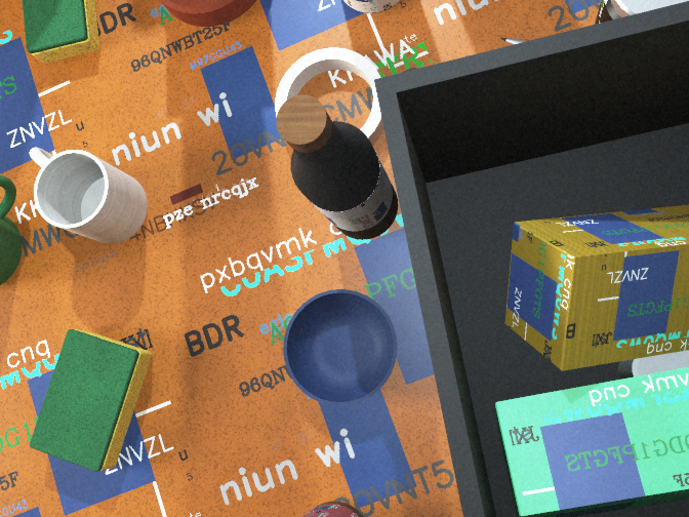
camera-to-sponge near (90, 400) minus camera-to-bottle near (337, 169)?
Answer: 15.5 cm.
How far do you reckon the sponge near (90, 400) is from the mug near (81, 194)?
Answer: 18.9 cm.
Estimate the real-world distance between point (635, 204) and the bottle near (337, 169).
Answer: 27.2 cm.
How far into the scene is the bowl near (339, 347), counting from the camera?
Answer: 66.3 cm.
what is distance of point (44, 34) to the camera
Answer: 73.1 cm.
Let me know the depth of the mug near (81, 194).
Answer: 72.3 cm.
